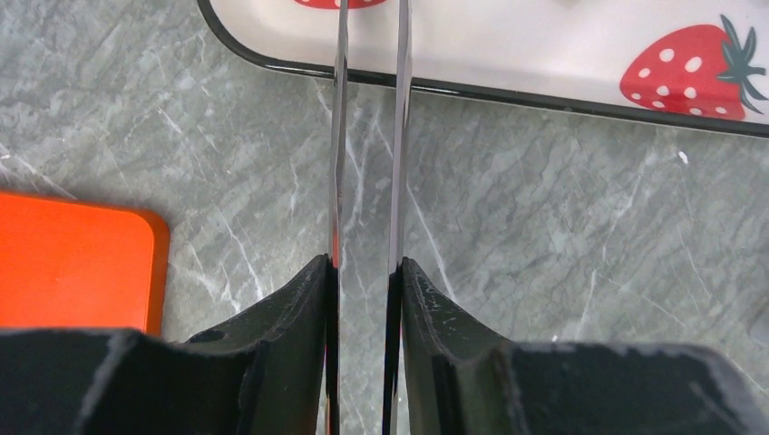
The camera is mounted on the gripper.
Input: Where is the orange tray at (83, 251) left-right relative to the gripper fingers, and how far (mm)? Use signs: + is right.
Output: -153
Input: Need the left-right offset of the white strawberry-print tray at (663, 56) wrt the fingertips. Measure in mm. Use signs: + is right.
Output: 161
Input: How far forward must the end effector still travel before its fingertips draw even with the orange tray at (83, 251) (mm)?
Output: 34
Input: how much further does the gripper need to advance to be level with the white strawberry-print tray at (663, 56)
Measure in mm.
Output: 128
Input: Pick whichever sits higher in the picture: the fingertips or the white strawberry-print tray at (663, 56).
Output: the white strawberry-print tray at (663, 56)
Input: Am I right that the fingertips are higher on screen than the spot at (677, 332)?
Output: yes
